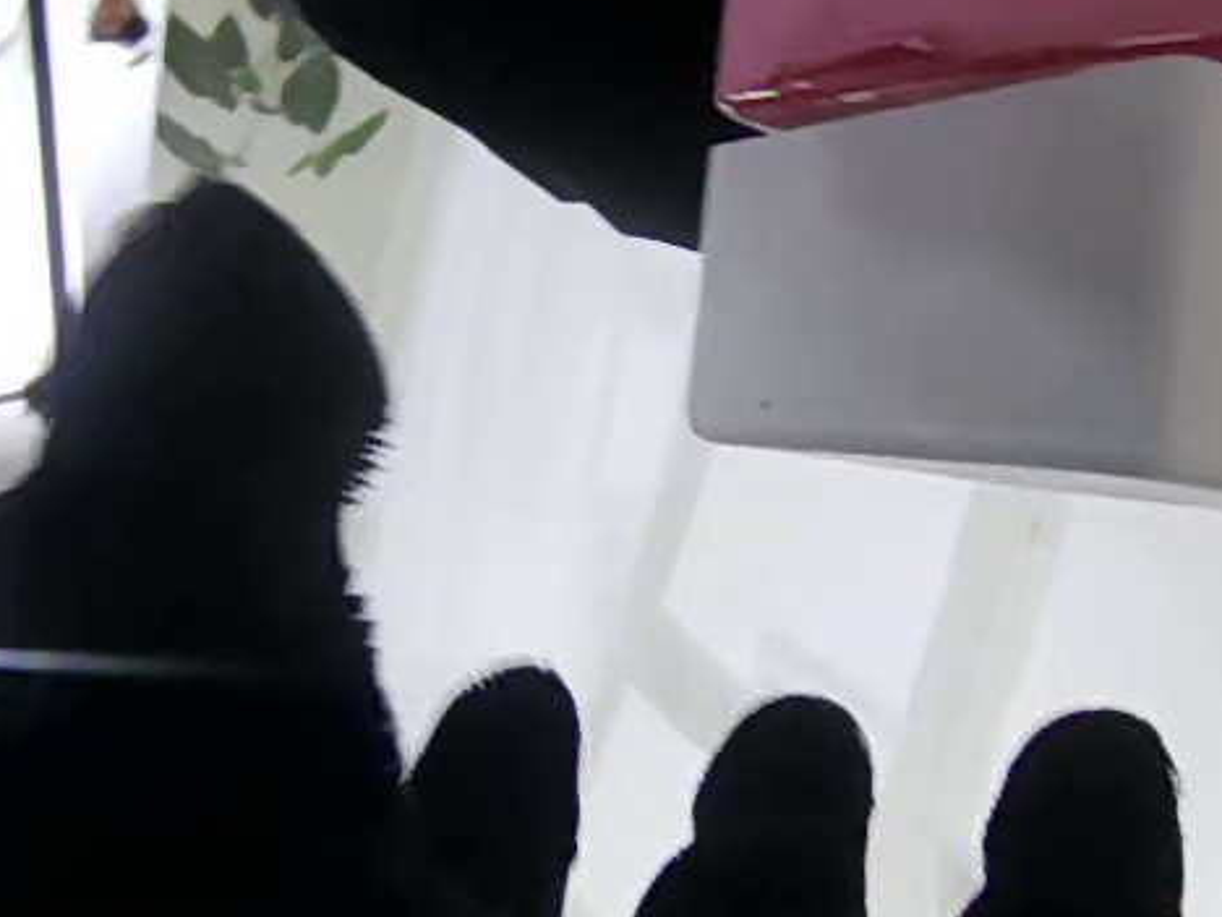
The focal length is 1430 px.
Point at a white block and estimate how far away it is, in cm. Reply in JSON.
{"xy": [1105, 278], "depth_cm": 10.5}
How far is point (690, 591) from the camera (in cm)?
72.8
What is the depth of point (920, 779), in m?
0.584
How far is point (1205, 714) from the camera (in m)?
0.491
